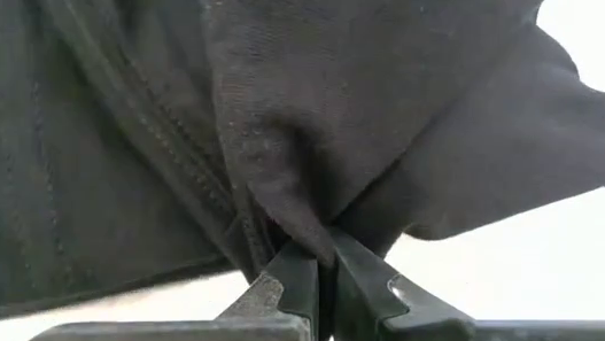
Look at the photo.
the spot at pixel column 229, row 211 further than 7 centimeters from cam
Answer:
yes
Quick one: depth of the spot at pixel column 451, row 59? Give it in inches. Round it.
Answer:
5 inches
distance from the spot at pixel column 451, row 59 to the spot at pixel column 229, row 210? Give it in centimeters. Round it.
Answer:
9 centimeters
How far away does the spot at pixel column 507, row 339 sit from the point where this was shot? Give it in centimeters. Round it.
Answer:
4 centimeters
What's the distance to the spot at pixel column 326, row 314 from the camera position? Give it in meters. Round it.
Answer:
0.09 meters
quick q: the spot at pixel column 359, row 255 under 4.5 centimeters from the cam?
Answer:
no
